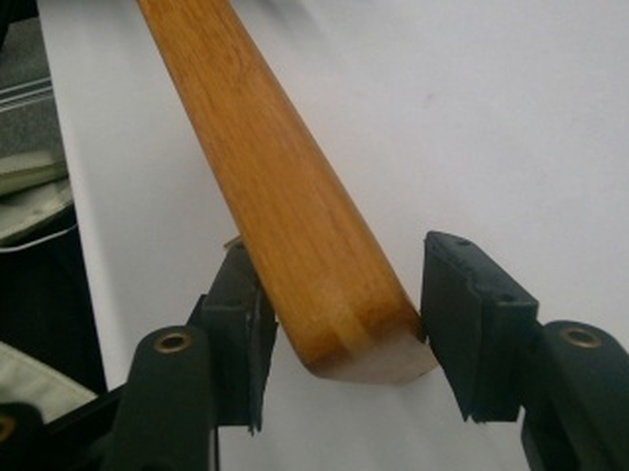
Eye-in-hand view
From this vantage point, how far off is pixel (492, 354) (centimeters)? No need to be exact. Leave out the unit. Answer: 7
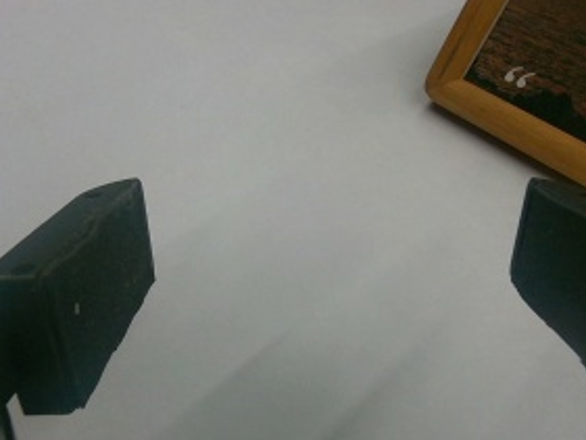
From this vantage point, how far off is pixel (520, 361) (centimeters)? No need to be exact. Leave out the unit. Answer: 14
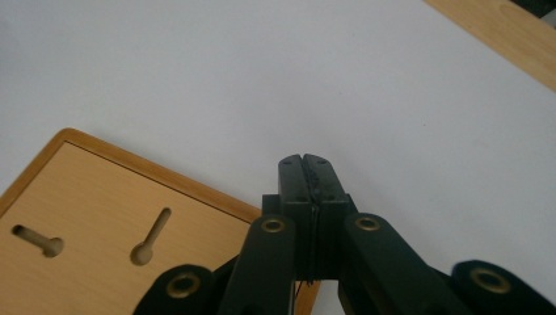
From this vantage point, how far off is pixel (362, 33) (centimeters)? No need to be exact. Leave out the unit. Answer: 23
